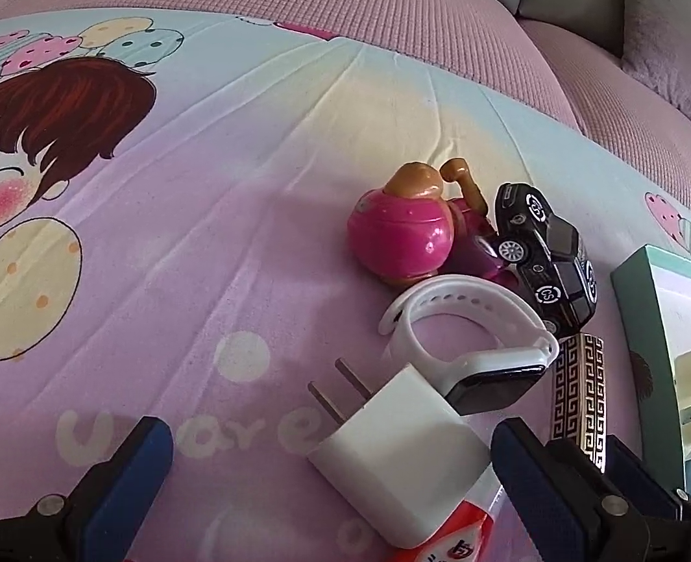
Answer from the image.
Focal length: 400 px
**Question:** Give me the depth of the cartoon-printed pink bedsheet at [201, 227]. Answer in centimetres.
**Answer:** 14.7 centimetres from the camera.

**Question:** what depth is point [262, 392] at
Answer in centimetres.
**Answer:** 12.4 centimetres.

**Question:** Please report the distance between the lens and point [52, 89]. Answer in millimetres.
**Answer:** Close to 169 millimetres.

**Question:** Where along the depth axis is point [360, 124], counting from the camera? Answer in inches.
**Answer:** I'd estimate 7.9 inches.

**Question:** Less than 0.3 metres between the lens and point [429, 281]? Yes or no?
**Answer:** yes

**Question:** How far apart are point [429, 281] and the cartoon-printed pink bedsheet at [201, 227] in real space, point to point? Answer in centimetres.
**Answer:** My estimate is 8.9 centimetres.

